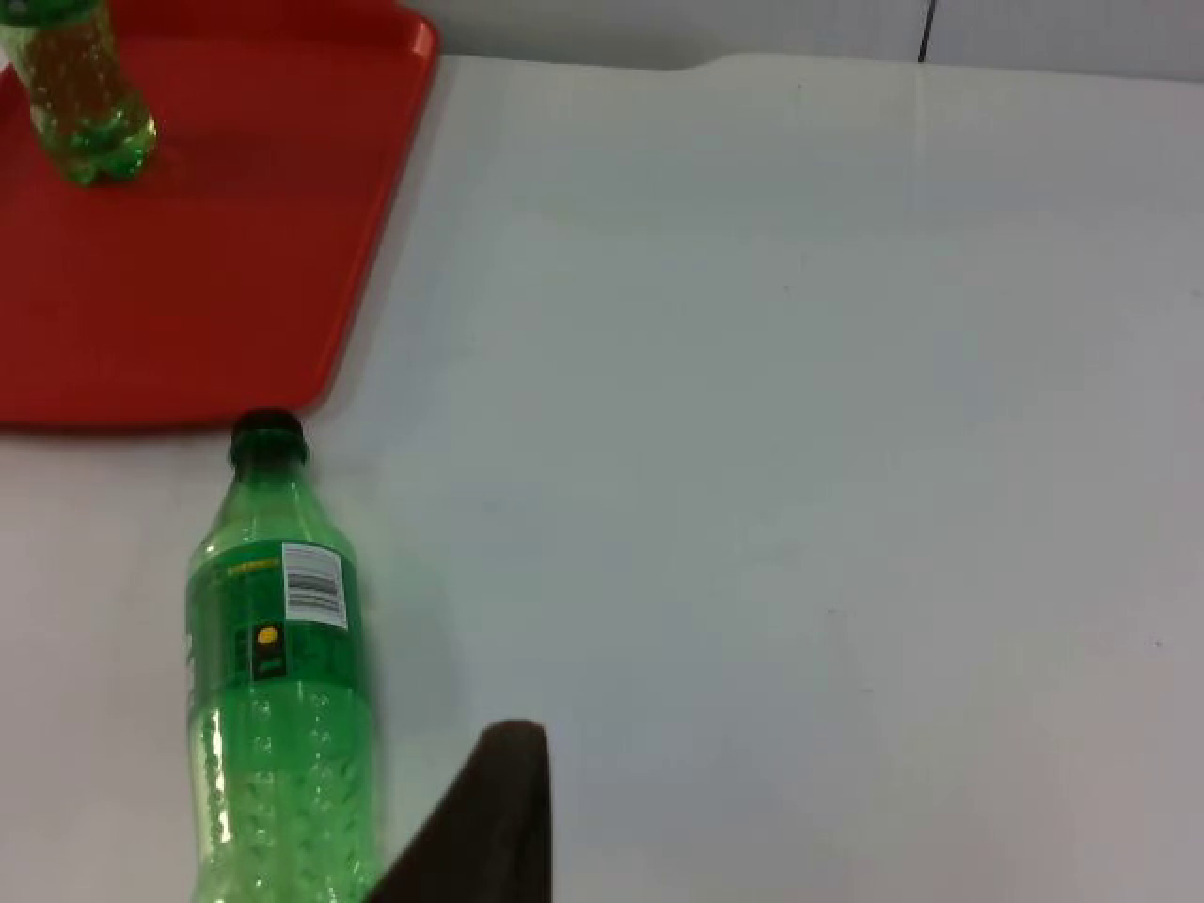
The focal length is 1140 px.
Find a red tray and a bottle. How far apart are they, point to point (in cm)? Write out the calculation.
Red tray: pixel (177, 296), depth ~ 57.2 cm
Bottle: pixel (277, 697), depth ~ 37.1 cm
Offset in the image plane ~ 19.3 cm
Depth offset = 57.2 - 37.1 = 20.1 cm
Total distance = sqrt(offset in the image plane**2 + depth offset**2) = sqrt(19.3**2 + 20.1**2) = 27.9 cm
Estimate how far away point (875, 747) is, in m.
0.418
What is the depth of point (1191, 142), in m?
0.649
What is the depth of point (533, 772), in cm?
10.2
